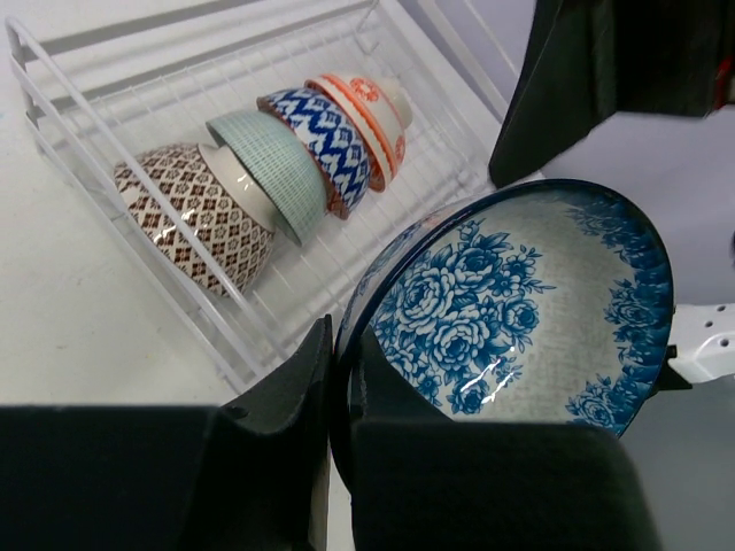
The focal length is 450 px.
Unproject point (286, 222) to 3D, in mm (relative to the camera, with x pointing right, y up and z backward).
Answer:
(-53, 38, -301)

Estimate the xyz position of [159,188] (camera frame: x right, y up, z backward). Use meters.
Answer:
(-0.110, 0.048, -0.238)

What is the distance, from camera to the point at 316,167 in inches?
12.33

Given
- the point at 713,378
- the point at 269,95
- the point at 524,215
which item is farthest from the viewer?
the point at 713,378

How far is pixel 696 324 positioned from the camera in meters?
0.42

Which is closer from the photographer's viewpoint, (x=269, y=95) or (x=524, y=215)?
(x=524, y=215)

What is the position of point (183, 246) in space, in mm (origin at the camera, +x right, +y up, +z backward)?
(-104, 18, -256)

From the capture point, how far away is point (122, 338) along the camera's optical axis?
334 millimetres

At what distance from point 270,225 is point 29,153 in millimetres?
209

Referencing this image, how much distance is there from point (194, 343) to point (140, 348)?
39 mm

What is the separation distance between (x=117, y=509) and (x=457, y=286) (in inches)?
5.77

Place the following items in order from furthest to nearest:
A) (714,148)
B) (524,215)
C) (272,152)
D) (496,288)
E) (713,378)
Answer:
(714,148), (713,378), (272,152), (496,288), (524,215)

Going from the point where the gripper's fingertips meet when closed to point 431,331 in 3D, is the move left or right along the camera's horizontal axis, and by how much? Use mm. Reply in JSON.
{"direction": "right", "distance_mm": 31}

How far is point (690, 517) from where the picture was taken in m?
0.56

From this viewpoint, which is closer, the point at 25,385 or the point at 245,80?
the point at 25,385

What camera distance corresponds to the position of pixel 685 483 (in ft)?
1.93

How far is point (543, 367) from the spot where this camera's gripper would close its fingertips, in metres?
0.08

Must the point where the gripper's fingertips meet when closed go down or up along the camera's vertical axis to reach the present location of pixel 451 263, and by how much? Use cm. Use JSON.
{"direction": "up", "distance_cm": 2.3}

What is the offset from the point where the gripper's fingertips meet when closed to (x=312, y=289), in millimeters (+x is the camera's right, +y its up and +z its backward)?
(-44, 7, -278)

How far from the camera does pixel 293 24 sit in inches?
20.23

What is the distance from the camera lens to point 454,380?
17.7 cm

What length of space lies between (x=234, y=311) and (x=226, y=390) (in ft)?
0.22

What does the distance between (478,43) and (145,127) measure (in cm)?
48.4

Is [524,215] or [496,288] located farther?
[496,288]

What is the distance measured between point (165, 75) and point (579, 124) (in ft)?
1.24

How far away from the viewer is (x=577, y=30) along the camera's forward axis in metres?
0.17

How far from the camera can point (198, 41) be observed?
0.44 meters
